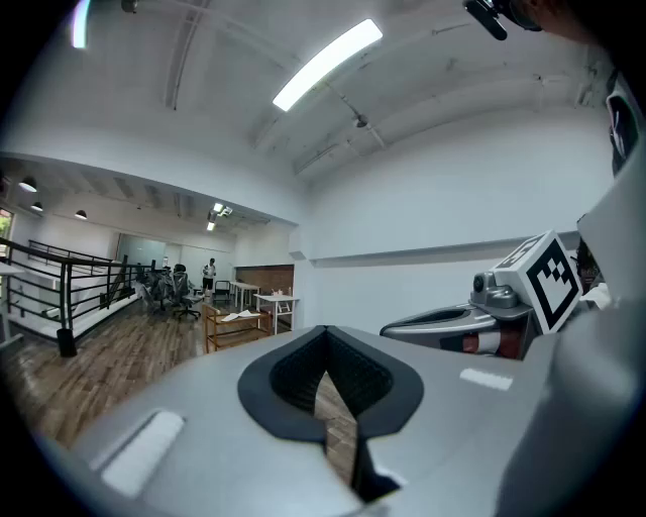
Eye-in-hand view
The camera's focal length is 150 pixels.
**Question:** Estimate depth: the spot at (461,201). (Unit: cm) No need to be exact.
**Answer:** 122 cm

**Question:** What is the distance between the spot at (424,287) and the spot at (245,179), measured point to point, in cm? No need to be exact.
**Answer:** 291 cm

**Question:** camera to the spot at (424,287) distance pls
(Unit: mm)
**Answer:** 1525 mm

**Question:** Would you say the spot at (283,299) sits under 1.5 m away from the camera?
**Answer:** no

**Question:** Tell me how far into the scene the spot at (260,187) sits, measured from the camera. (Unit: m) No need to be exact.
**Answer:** 2.31 m

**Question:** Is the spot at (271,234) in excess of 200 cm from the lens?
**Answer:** yes

